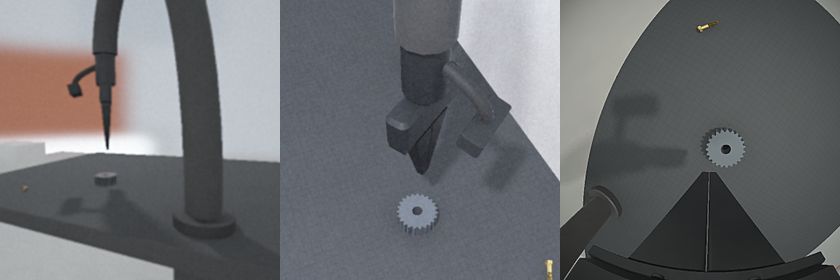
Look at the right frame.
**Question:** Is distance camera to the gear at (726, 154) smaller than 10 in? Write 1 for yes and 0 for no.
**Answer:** 1

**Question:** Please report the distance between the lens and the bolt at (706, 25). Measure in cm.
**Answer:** about 16.7 cm

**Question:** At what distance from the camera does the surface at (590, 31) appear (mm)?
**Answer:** about 277 mm

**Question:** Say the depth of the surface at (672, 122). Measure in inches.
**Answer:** about 8.4 in

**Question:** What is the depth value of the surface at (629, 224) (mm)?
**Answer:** about 285 mm

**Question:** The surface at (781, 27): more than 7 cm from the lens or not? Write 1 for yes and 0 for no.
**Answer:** 1

